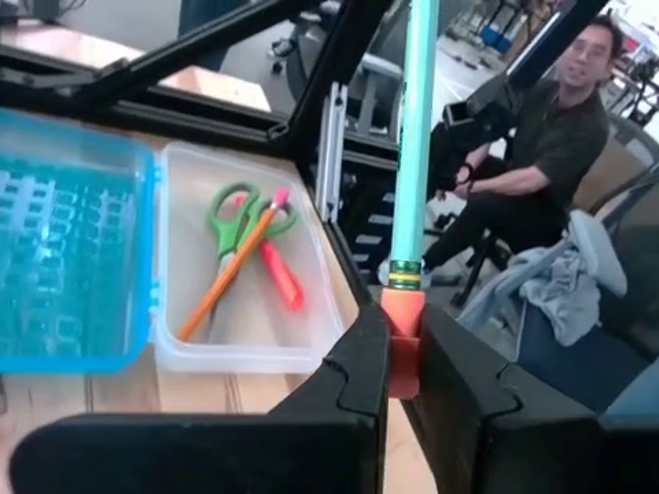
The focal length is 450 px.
Range to pixel 559,166? No need to be exact. -> approx. 156 cm
Give the depth of pixel 299,61 relative to the camera. No need to be exact. -> approx. 207 cm
Quick one: pixel 210,264 or pixel 78,419, which is farther out from the camera? -> pixel 210,264
distance camera pixel 342,213
No need to be exact. -> approx. 65 cm
